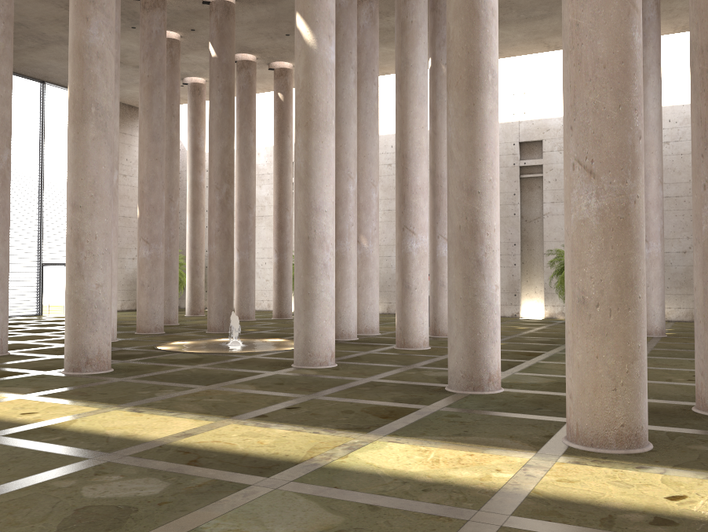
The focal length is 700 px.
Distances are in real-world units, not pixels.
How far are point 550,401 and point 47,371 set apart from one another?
8.89 m

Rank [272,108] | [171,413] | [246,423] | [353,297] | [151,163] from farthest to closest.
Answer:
[272,108], [151,163], [353,297], [171,413], [246,423]

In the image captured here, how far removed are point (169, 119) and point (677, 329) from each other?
18.8 meters

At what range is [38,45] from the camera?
87.0ft

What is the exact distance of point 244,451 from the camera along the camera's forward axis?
6916 millimetres

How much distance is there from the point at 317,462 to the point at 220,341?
1256 cm

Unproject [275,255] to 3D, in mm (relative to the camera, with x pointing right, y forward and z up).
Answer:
(-3188, 28460, 419)

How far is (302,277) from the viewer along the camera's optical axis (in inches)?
522

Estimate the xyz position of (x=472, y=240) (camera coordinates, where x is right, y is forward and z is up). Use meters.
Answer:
(1.76, 10.30, 0.37)

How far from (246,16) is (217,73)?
3198mm

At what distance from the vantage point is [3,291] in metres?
15.5

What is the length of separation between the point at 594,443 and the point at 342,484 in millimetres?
2699

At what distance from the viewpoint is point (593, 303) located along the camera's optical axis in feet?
22.7

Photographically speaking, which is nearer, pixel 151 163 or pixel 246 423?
pixel 246 423

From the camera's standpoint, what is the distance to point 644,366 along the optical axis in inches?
274

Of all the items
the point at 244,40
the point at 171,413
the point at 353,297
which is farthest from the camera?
the point at 244,40

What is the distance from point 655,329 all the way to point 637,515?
1620cm

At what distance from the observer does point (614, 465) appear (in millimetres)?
6355

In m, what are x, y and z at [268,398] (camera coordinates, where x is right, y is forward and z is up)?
(-1.20, 9.88, -1.87)

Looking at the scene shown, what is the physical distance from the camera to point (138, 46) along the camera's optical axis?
87.2ft

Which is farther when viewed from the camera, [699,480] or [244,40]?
[244,40]

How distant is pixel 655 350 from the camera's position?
1626cm
